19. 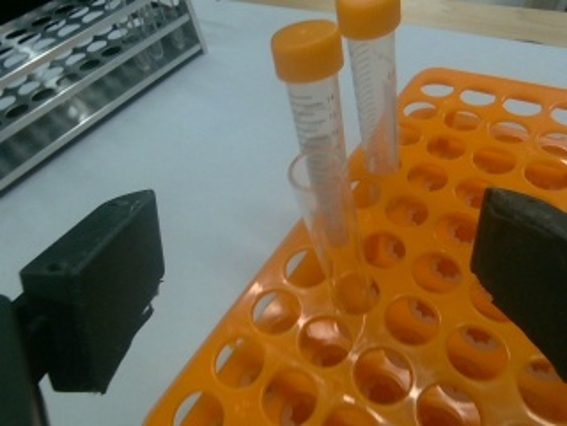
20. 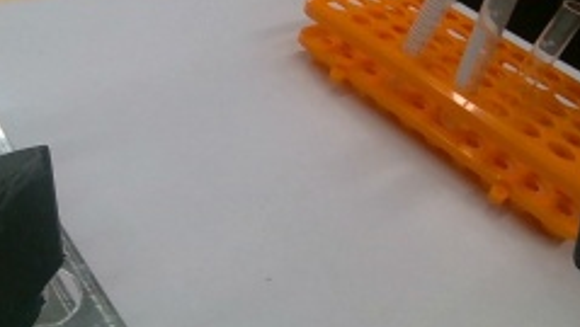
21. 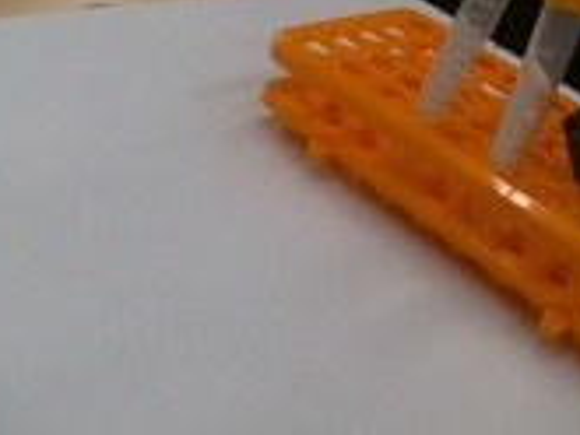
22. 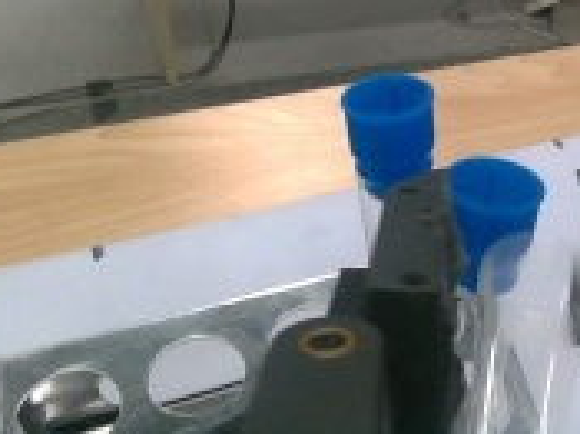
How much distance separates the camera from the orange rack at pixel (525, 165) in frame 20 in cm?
around 31.3cm

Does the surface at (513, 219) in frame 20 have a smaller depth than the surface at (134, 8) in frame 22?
yes

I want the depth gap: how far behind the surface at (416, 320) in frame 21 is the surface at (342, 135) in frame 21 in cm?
around 6.5cm

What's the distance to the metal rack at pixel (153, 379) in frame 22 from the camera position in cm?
around 14.9cm

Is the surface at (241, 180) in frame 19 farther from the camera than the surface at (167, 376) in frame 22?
yes

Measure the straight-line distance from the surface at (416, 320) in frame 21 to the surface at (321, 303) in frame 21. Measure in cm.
around 4.1cm

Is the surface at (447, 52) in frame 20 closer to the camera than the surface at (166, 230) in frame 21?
no

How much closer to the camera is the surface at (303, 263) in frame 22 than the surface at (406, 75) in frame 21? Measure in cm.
11.9cm

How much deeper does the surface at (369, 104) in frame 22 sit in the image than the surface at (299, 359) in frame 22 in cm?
around 4.2cm

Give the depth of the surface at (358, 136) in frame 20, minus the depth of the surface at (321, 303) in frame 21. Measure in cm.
4.7cm

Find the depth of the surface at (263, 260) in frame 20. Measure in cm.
around 26.0cm

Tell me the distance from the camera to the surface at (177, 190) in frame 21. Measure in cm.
around 34.2cm

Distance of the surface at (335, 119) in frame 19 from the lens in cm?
around 12.6cm

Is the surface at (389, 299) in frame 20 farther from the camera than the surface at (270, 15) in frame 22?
no

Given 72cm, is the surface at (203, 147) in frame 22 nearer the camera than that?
yes

